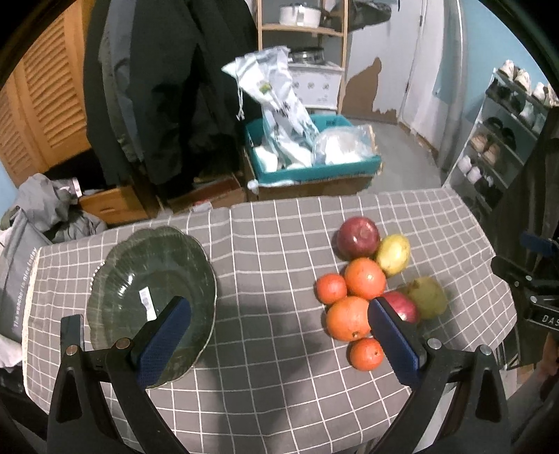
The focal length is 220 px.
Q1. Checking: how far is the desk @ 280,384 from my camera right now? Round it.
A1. About 22cm from the camera.

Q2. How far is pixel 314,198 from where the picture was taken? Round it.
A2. Depth: 38cm.

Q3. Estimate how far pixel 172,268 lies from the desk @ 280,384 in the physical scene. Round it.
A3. ~24cm

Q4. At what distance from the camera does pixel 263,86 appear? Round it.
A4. Looks like 40cm.

